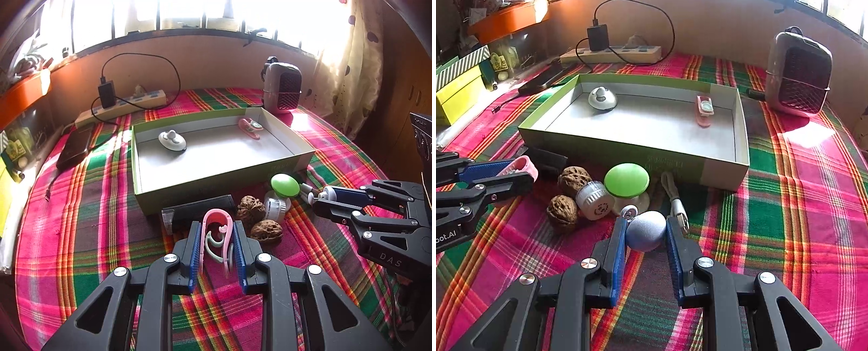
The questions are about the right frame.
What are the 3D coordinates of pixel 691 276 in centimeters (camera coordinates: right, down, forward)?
(1.6, 4.0, 7.4)

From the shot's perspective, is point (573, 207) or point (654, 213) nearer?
point (654, 213)

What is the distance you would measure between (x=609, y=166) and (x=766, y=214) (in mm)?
154

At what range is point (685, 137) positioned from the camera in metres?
0.229

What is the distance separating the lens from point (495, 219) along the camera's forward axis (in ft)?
0.519

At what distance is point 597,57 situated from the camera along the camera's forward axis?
1.379 ft

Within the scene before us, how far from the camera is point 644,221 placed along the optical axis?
0.109 m

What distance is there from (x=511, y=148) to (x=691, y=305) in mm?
274

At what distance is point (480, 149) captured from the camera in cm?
23.1

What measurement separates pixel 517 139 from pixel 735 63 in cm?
50.3

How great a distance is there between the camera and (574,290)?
6.2 centimetres

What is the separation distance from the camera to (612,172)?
155 mm

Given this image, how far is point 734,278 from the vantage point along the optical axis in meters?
0.072

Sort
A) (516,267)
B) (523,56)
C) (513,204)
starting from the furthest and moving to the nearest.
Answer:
(523,56) → (513,204) → (516,267)

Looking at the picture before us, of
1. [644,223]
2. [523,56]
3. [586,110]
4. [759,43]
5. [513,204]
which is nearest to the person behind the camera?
[644,223]

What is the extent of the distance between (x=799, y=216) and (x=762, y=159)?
0.078m

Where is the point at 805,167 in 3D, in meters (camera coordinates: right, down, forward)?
(0.186, -0.008, 0.198)

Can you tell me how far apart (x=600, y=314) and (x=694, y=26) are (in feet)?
1.890

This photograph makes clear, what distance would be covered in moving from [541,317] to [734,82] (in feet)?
1.404

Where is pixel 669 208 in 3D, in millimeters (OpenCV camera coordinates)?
(15, 27, 169)

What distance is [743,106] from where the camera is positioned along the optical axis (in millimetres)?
283

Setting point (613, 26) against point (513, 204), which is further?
point (613, 26)
